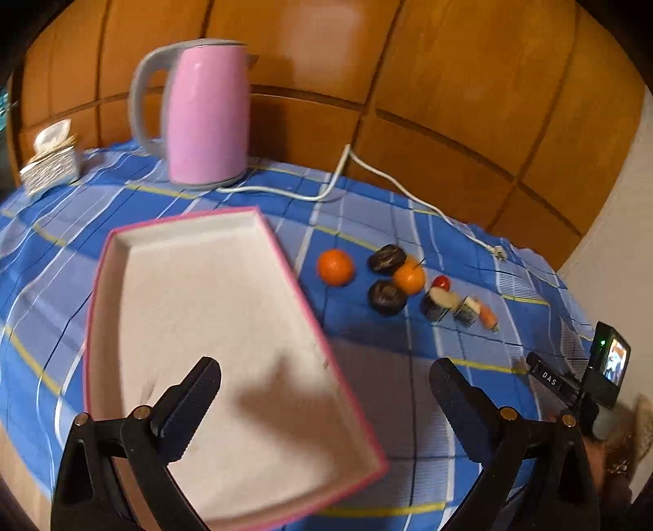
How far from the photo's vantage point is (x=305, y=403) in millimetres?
175

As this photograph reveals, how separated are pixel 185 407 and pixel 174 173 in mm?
375

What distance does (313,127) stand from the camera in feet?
1.425

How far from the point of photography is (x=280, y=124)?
433mm

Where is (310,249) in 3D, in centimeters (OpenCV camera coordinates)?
(-1.7, -4.2, 30.5)

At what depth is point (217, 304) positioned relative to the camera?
21.7 centimetres

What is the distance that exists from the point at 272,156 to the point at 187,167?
22.1 cm

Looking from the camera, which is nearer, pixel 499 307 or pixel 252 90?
pixel 499 307

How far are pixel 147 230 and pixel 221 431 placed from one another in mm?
229

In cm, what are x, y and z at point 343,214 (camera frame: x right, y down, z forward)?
(2.9, -10.9, 38.3)

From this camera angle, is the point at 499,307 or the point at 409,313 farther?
the point at 499,307

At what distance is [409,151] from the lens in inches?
17.55

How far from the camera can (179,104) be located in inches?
9.29

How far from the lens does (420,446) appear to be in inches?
6.65

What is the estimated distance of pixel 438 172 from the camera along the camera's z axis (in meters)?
0.464

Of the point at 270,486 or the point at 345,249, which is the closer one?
the point at 270,486

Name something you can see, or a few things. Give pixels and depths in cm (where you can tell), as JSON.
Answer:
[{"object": "red cherry tomato", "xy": [441, 281], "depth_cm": 30.8}, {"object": "tissue box", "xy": [51, 163]}, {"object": "small carrot", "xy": [489, 317], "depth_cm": 29.3}, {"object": "pink electric kettle", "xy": [206, 114], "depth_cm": 26.0}, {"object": "plug", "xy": [499, 253], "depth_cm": 43.0}]

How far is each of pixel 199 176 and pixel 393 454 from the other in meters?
0.418
